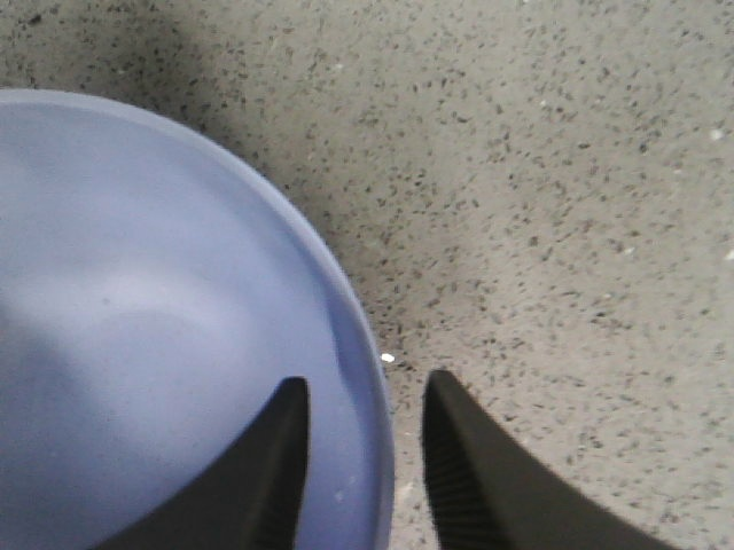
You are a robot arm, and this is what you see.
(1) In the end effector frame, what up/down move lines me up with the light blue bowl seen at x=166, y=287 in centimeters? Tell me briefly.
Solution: Jog 0.4 centimetres up.
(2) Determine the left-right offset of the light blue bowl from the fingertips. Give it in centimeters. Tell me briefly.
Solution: 6.2 centimetres left, more or less.
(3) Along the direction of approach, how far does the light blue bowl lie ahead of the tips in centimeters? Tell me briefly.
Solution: 6.1 centimetres ahead.
